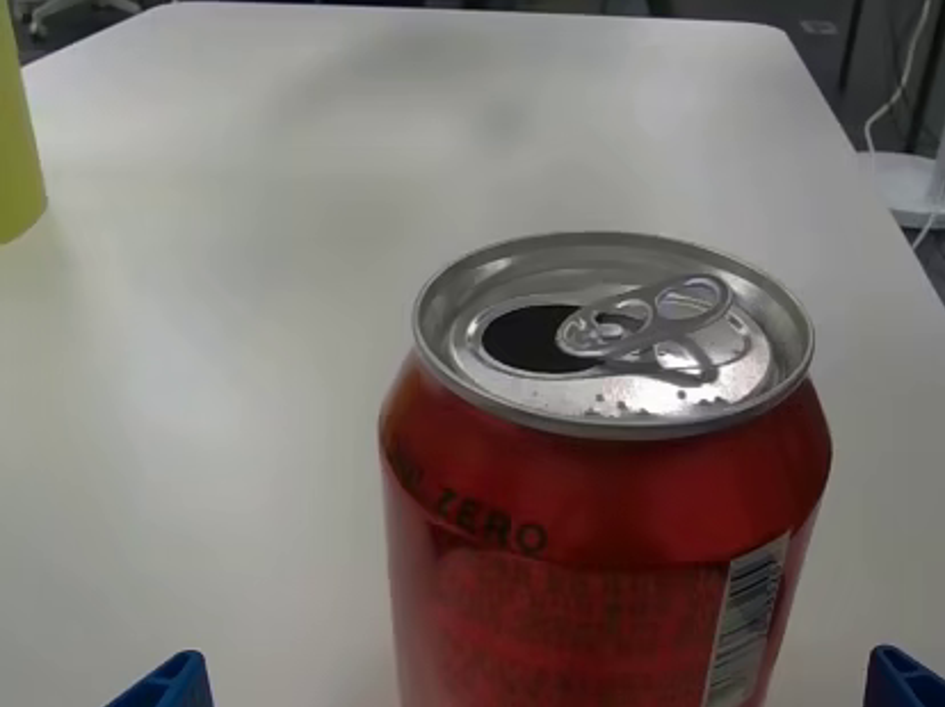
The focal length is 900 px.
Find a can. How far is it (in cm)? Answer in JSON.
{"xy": [599, 514], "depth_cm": 11.2}
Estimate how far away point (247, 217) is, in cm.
46.0
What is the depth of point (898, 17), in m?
4.21
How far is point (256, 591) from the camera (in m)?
0.25
